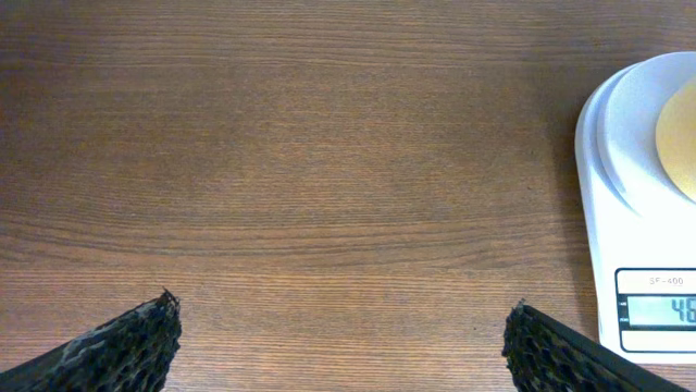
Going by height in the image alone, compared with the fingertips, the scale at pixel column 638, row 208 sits higher.
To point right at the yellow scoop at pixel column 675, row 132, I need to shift 20 centimeters right and 1 centimeter up.
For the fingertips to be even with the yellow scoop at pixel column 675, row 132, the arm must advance 14 centimeters.
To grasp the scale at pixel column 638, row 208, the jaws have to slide right.
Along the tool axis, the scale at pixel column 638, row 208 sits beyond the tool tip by 14 centimeters.
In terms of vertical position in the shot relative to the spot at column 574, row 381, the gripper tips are further up.
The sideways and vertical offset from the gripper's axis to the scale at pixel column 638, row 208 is 20 centimeters right and 4 centimeters down.
